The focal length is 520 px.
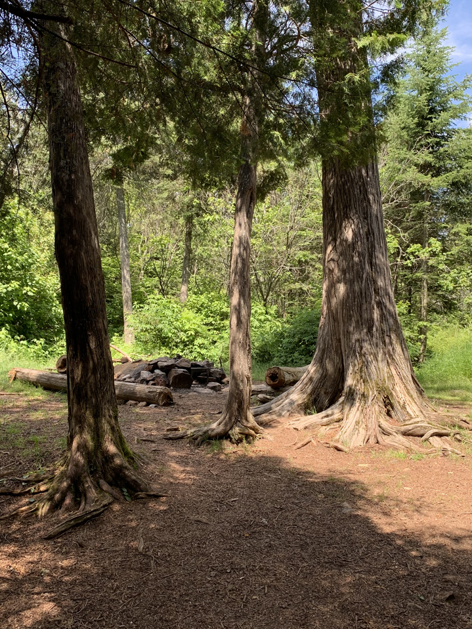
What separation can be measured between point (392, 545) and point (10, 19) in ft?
15.0

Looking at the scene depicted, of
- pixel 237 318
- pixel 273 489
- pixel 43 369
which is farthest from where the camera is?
pixel 43 369

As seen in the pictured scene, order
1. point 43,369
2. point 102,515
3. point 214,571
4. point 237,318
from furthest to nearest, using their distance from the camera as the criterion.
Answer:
point 43,369 > point 237,318 > point 102,515 > point 214,571

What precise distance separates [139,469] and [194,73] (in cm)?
364

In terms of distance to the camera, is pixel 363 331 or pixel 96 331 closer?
pixel 96 331

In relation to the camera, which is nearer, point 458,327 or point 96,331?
point 96,331

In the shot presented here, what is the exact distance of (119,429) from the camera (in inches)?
187

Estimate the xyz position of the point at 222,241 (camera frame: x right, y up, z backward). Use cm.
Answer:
(-47, 252, -1775)

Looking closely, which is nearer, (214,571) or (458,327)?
(214,571)

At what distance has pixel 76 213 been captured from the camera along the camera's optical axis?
4.35m

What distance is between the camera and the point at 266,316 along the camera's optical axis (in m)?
15.2

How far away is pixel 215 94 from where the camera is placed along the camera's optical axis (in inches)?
186

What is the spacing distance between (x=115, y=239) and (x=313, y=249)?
10292 mm

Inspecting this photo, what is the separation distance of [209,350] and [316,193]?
626 cm

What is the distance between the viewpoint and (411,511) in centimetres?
433

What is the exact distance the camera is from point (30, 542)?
3736mm

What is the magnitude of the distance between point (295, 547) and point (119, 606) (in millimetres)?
1326

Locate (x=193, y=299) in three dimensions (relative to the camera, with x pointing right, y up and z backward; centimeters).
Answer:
(-155, 57, -1895)

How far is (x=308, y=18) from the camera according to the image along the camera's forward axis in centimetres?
410

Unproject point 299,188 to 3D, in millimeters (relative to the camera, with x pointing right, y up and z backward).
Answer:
(2092, 4170, -16991)

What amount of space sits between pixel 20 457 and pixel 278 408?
11.3ft

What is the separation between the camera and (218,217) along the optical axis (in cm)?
1740

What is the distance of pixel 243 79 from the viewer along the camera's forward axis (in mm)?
4459
